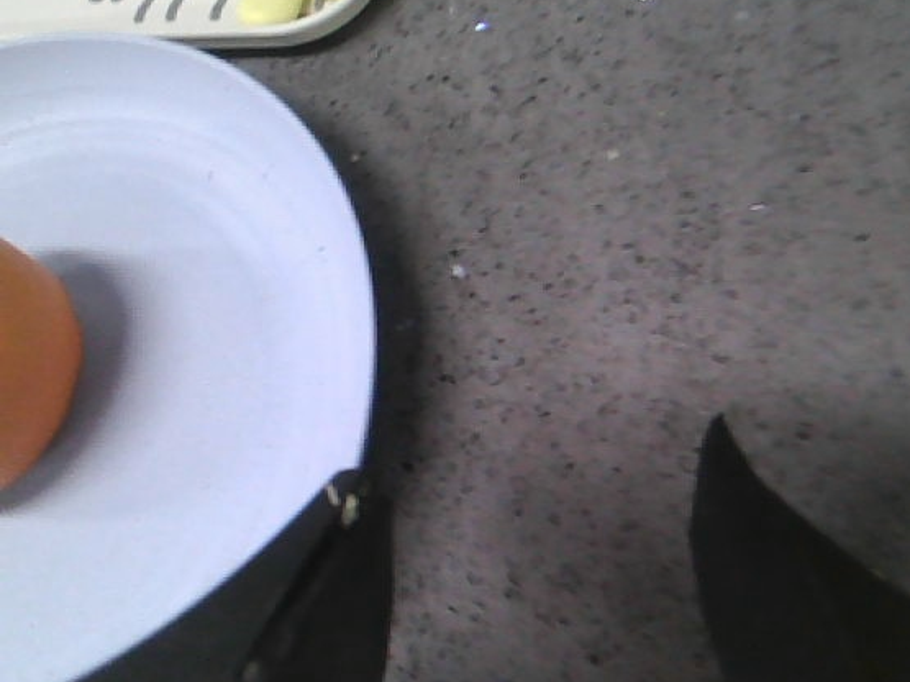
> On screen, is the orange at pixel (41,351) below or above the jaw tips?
Above.
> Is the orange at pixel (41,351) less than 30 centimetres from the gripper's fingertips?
Yes.
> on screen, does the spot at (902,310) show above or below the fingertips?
Above.
